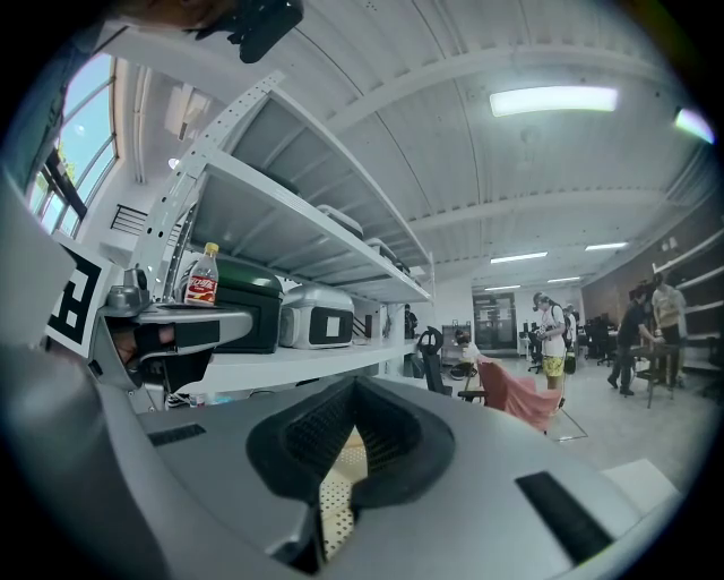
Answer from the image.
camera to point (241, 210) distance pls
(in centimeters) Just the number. 42.1
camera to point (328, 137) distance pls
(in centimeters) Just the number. 53.4
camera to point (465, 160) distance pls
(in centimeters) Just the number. 142.1
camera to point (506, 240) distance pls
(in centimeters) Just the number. 276.1
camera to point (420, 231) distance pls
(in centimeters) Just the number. 262.8
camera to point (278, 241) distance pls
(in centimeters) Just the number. 63.0
